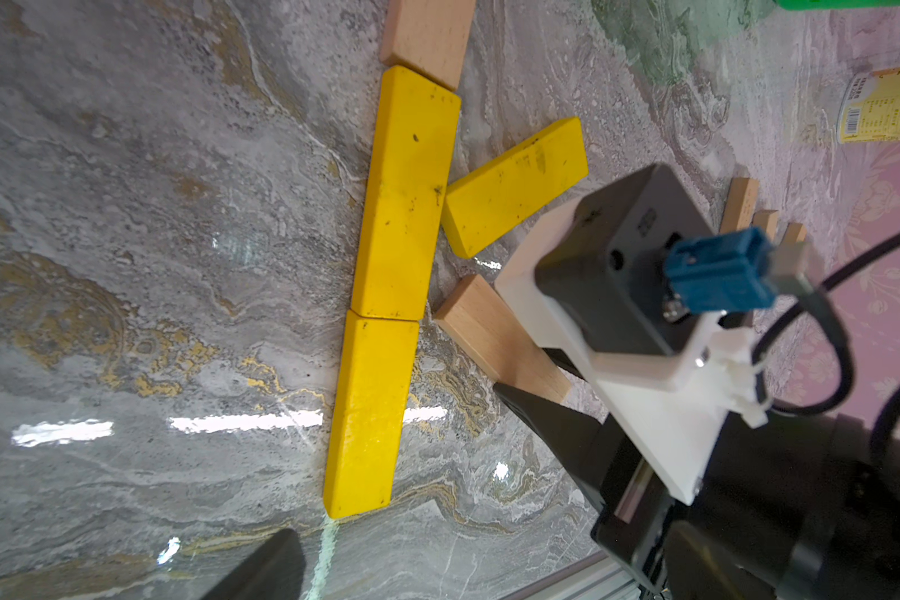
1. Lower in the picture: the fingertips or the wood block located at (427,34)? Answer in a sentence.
In the picture, the fingertips appear lower than the wood block located at (427,34).
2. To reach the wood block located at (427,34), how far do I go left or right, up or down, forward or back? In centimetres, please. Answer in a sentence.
The gripper-frame move from the fingertips to the wood block located at (427,34) is 2.2 centimeters left, 11.7 centimeters up and 11.1 centimeters forward.
